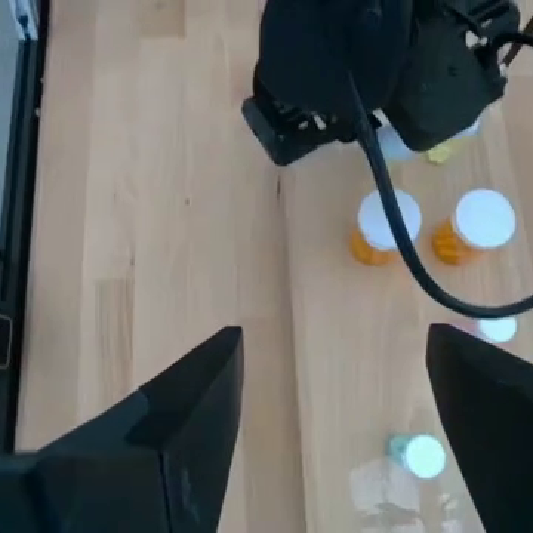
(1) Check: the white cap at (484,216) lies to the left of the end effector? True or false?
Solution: False.
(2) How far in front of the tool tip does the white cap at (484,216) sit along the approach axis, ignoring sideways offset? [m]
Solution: 0.244
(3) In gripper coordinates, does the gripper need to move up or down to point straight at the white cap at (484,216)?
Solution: down
